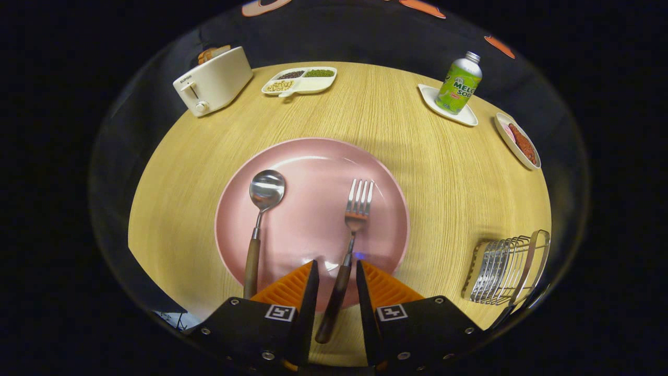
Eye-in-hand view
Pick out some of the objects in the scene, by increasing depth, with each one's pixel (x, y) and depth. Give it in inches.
pink plate: [308, 224], 7.3 in
spoon with wooden handle: [266, 189], 7.4 in
fork with wooden handle: [358, 208], 7.4 in
white divided plate: [466, 117], 10.6 in
white divided plate: [302, 85], 11.2 in

